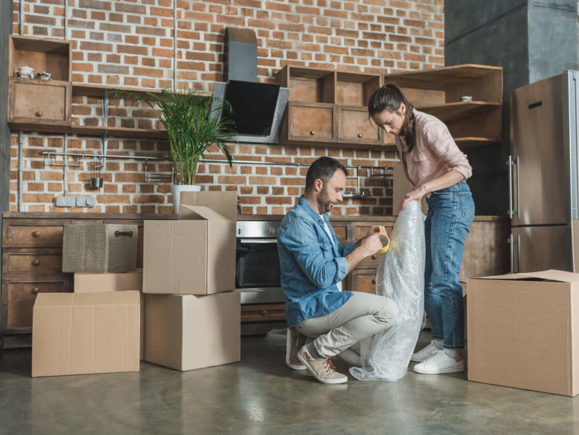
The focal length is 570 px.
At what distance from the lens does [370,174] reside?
4.66 meters

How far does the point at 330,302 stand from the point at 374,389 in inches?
15.8

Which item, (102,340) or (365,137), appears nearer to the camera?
(102,340)

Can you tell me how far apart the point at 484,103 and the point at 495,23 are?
686 mm

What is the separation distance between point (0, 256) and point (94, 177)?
3.08ft

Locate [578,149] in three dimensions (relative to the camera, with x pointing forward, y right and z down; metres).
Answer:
(3.41, 1.73, -0.41)

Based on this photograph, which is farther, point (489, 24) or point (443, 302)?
point (489, 24)

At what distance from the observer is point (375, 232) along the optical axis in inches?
104

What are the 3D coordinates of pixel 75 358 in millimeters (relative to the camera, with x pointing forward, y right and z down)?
(2712, -1014, 666)

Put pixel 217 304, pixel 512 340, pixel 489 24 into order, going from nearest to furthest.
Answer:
pixel 512 340 < pixel 217 304 < pixel 489 24

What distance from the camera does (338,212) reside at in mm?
4570

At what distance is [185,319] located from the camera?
2738 millimetres

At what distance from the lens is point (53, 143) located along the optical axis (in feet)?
13.1

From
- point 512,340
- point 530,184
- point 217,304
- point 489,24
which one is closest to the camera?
point 512,340

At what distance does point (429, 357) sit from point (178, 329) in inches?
48.0

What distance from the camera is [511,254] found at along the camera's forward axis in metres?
3.86

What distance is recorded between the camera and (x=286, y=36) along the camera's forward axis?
454 centimetres

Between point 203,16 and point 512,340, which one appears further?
point 203,16

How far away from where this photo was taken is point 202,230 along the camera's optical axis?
2.77 meters

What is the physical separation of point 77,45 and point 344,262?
2776 mm

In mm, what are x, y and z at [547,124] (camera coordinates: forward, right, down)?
(3567, 1620, -581)

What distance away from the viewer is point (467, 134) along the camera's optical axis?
4.48 meters

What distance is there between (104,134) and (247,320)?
1.66 meters
